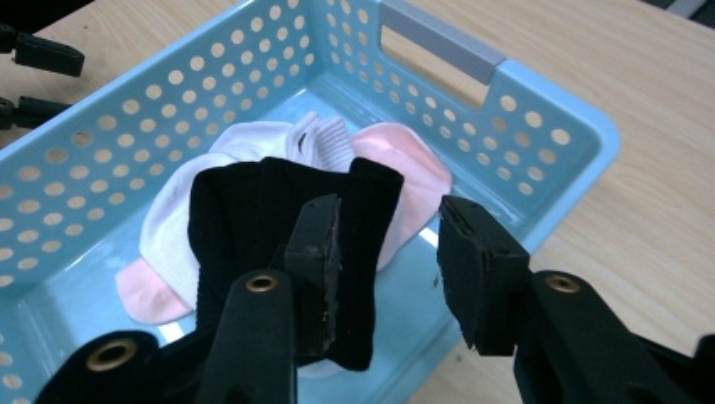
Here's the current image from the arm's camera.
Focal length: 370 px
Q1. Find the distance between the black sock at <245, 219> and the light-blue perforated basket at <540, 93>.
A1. About 16.0cm

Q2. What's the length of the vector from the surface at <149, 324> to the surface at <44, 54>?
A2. About 23.8cm

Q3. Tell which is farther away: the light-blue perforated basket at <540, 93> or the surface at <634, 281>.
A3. The surface at <634, 281>

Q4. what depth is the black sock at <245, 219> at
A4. About 20.0cm

